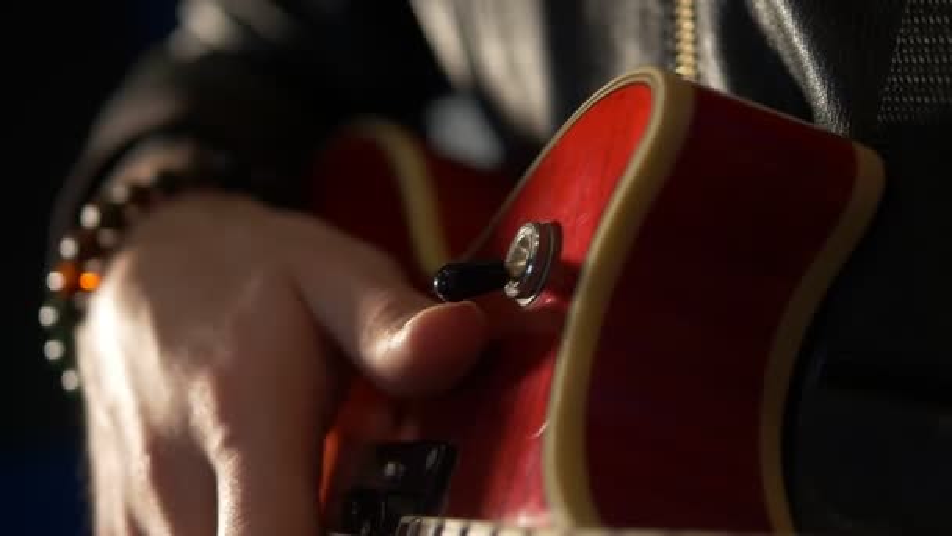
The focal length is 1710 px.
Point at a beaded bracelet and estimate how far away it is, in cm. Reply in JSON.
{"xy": [110, 231], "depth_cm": 50.2}
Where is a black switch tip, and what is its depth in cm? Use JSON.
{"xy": [470, 279], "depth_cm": 36.2}
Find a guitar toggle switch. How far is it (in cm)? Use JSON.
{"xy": [508, 270], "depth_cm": 36.3}
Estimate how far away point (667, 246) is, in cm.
33.7
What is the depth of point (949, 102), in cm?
34.2
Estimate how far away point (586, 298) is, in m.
0.334
